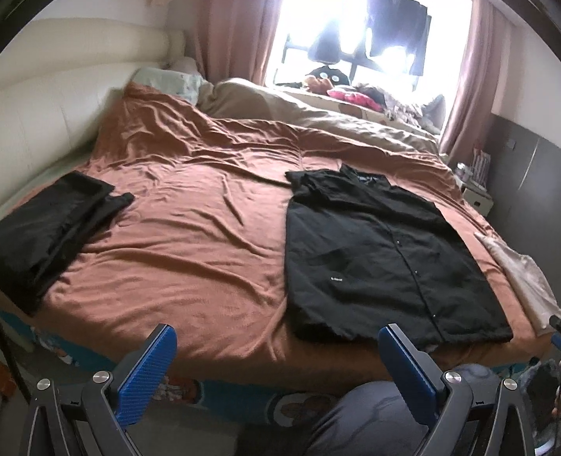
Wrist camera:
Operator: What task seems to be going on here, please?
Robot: A dark garment laid out on a bed seems to be getting folded.
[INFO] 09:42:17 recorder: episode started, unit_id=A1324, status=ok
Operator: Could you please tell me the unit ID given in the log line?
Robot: A1324
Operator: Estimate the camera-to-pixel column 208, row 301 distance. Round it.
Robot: 11 in
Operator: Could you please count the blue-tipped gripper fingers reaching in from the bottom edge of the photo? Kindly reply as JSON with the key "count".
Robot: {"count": 2}
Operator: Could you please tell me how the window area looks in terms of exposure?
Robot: Very bright and overexposed
